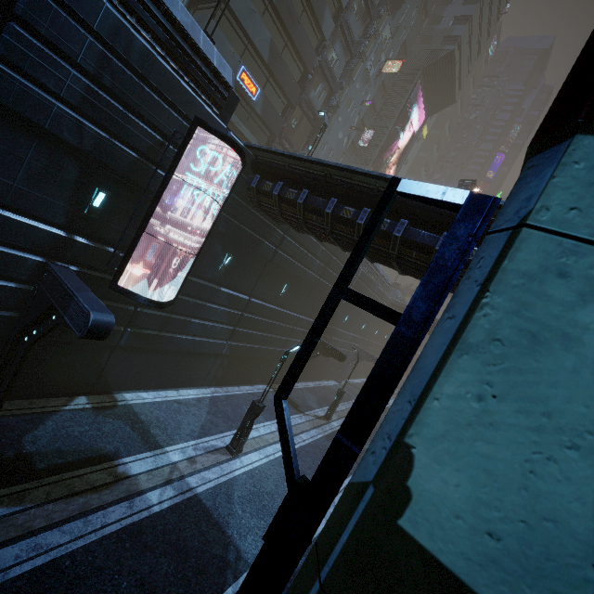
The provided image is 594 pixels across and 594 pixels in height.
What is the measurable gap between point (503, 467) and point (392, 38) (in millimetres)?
48594

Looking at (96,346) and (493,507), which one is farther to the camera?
(96,346)

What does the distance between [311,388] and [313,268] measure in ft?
41.3

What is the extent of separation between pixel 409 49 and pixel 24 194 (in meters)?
52.6

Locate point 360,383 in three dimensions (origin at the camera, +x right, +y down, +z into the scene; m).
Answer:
(8.72, 11.90, 40.72)

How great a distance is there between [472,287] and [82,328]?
839cm

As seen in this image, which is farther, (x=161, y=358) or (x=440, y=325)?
(x=161, y=358)

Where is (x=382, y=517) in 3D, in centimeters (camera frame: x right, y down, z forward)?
(41, 104, 140)

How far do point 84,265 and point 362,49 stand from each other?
34.1m

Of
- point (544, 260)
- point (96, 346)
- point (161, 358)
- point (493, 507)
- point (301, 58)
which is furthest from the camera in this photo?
point (301, 58)

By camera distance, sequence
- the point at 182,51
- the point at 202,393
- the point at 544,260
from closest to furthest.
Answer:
1. the point at 544,260
2. the point at 182,51
3. the point at 202,393

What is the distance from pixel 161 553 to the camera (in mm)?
7766

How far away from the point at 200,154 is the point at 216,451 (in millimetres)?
11962

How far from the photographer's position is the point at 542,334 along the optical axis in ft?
4.17

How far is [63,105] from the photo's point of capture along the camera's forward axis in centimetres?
782

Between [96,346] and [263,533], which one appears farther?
[96,346]

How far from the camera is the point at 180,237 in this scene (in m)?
12.1

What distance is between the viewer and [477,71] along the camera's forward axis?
71750 mm

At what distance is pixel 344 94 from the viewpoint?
1340 inches

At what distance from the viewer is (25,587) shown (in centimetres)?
592

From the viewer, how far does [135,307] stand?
12000mm

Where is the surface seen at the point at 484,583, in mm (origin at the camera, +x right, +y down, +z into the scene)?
(750, 1143, 1186)

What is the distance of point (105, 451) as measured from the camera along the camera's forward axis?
9.84m
